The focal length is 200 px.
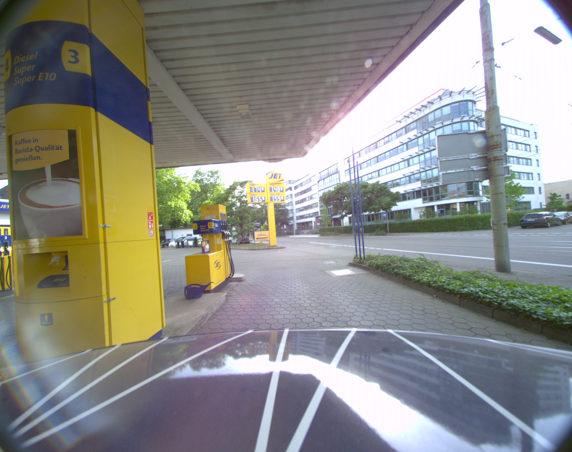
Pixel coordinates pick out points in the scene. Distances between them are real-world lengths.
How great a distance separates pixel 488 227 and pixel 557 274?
23.1m

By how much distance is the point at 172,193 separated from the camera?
116 feet

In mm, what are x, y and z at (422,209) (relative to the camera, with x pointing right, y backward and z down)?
(24428, -36241, -3432)

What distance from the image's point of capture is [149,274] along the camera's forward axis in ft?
8.61

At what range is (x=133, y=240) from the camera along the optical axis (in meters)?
2.39

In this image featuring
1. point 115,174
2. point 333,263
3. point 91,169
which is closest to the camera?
point 91,169

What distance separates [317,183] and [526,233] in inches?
2071

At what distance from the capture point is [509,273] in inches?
244

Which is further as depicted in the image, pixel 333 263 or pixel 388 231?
pixel 388 231

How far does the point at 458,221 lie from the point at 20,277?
32258 mm

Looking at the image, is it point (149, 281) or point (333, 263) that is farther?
point (333, 263)

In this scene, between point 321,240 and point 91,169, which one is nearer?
point 91,169

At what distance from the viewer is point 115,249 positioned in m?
2.14

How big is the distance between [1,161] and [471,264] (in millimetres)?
12265

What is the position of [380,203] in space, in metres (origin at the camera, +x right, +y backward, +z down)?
(13.81, -29.66, -3.65)

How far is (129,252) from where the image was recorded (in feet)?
7.56

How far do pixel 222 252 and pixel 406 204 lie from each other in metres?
41.1

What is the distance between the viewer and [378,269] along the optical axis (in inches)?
254

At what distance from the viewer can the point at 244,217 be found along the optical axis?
24.4 meters

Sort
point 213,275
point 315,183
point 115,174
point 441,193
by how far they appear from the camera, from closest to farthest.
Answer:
1. point 115,174
2. point 213,275
3. point 441,193
4. point 315,183

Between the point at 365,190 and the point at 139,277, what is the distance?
1257 inches

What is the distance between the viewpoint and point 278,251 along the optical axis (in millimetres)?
18400

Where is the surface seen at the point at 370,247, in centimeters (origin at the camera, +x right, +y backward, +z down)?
(684, -1651, 155)
